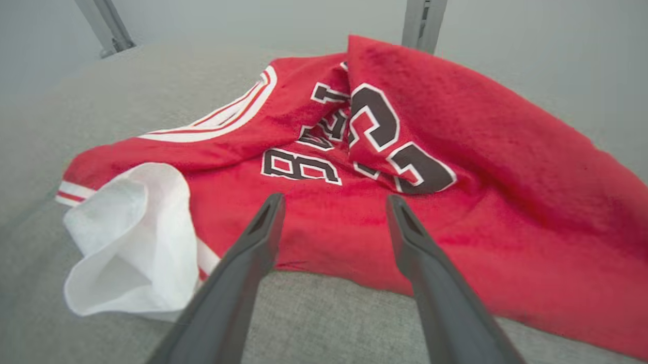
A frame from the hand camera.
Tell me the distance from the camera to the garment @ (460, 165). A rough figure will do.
~16 cm

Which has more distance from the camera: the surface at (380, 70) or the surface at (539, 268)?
The surface at (380, 70)

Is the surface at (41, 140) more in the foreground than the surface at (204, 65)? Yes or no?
Yes

